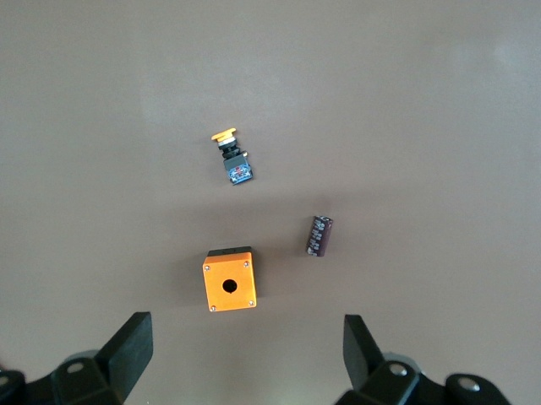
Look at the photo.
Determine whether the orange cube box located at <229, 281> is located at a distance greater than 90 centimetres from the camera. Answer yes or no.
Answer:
No.
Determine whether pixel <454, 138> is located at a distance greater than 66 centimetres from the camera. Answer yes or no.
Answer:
No.
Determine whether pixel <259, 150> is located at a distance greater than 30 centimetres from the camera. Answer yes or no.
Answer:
Yes.
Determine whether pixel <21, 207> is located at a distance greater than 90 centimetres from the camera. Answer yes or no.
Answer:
No.
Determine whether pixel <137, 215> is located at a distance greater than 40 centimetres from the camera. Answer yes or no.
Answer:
Yes.
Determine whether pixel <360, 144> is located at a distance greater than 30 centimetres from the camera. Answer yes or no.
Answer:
Yes.
